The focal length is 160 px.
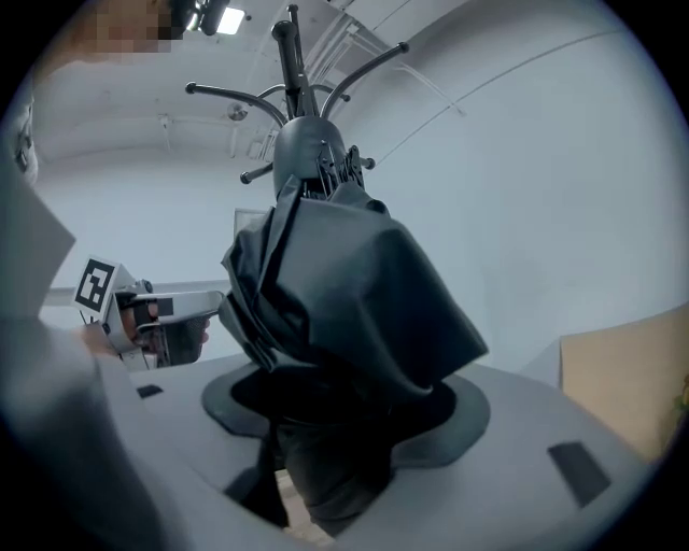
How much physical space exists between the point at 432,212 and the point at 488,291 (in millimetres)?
525

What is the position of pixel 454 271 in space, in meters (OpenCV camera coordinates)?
(0.591, 0.002, 0.777)

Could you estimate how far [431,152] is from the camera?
79.6 centimetres

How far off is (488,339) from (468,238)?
53.0 centimetres

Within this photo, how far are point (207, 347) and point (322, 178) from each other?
1657 millimetres

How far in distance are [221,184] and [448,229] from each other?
82.65 inches

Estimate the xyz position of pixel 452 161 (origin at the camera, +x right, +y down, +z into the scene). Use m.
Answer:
(0.605, -0.615, 0.711)

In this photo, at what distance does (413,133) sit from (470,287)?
1040 millimetres

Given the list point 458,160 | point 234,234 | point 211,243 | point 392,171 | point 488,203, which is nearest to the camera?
point 488,203

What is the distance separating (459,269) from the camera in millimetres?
758

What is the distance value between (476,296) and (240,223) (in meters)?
1.99

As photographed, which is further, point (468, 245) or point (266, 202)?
point (266, 202)

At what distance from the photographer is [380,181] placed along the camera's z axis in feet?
3.70

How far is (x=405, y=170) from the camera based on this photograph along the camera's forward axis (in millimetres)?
955

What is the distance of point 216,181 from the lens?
1.34 m

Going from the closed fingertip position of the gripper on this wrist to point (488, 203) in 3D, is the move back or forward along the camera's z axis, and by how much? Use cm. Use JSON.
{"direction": "forward", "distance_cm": 50.2}

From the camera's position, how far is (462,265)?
74.3 centimetres

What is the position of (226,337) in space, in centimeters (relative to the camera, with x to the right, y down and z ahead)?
(-103.4, 57.9, 118.2)

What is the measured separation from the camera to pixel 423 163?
848 mm

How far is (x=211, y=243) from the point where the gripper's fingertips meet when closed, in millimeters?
1691

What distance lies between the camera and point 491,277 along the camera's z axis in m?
0.63

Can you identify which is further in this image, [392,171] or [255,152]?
[255,152]

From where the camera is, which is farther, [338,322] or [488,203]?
[488,203]

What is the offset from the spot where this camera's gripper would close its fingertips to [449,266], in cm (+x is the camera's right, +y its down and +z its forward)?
(57.7, -8.0, 69.1)

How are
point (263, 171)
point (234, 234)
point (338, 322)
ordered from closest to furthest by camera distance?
1. point (338, 322)
2. point (263, 171)
3. point (234, 234)

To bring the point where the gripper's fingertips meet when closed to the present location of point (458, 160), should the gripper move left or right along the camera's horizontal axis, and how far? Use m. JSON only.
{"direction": "right", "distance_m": 0.631}

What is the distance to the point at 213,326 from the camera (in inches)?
44.76
